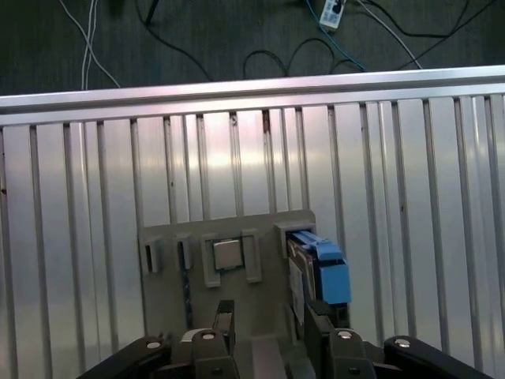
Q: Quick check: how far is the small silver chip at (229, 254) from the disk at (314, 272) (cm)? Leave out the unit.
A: 15.4
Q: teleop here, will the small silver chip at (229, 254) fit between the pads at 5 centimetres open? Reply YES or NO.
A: YES.
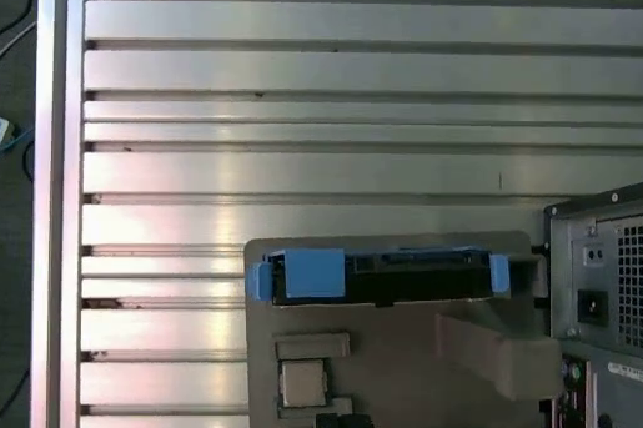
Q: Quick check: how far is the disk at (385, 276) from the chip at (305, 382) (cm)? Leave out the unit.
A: 16.3
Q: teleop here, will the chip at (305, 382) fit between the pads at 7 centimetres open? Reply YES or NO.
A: YES.
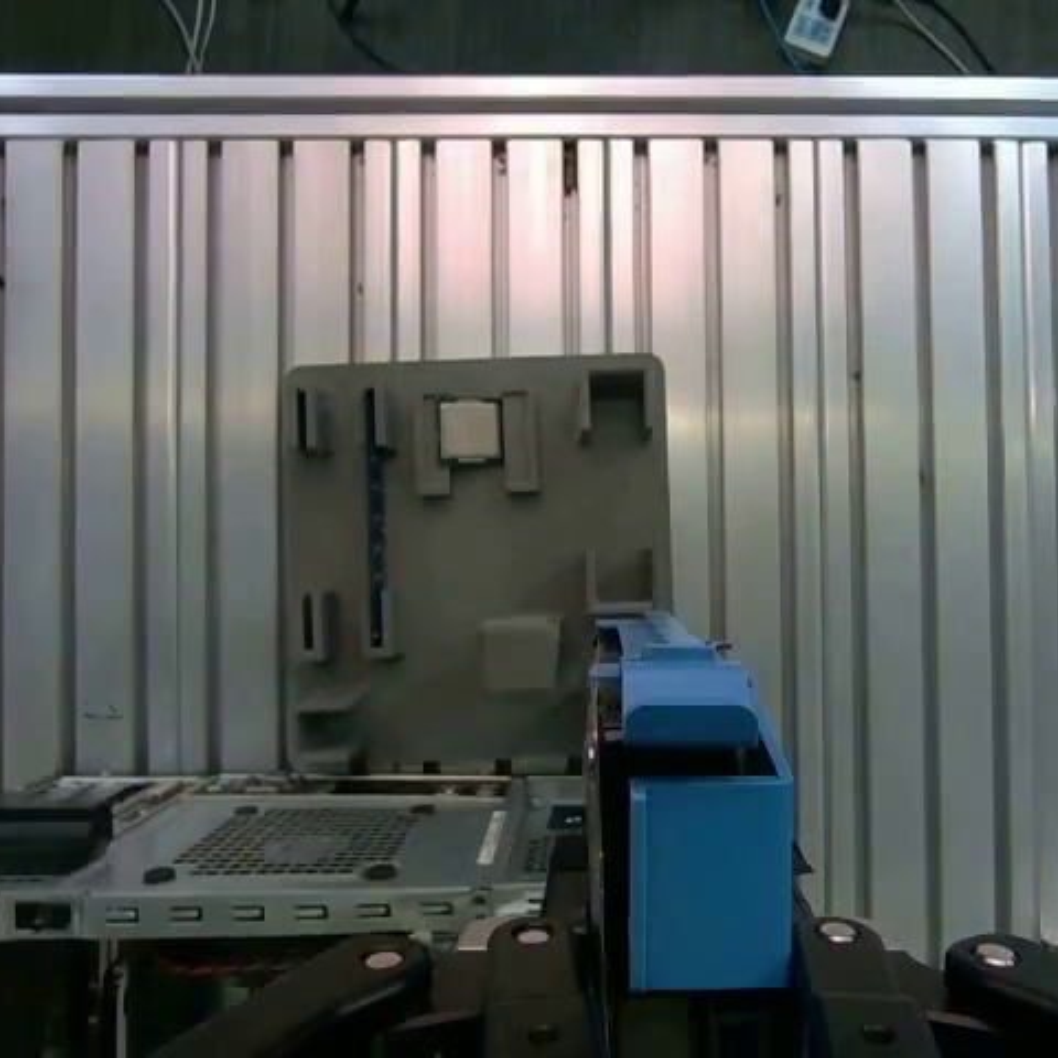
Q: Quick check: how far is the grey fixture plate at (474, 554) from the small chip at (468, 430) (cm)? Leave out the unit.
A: 6.7
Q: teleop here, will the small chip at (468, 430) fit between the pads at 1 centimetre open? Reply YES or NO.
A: NO.
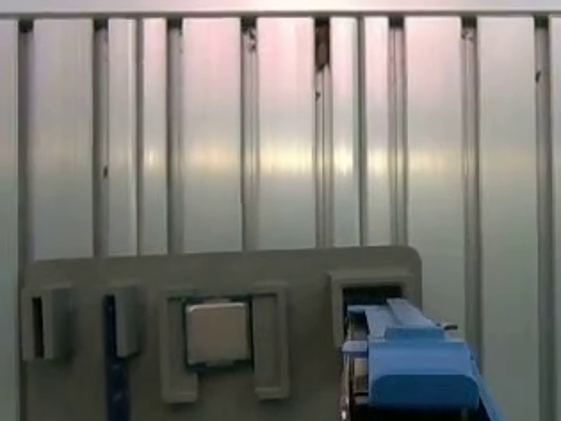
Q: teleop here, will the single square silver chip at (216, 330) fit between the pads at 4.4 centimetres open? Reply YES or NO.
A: YES.
